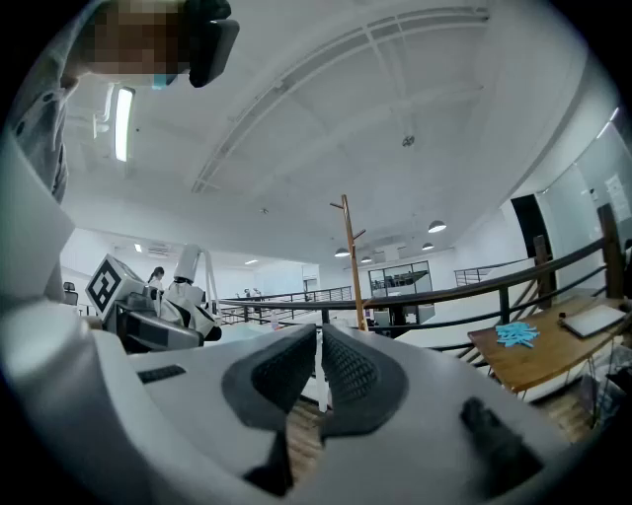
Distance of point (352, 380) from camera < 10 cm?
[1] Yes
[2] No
1
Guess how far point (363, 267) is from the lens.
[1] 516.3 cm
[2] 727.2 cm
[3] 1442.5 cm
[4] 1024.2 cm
2
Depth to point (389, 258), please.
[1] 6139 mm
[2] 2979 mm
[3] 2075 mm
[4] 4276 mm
1
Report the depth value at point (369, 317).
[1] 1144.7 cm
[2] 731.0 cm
2
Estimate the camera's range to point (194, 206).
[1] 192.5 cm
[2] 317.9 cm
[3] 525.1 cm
2
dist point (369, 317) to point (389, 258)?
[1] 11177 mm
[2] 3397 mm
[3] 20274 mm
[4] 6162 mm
2
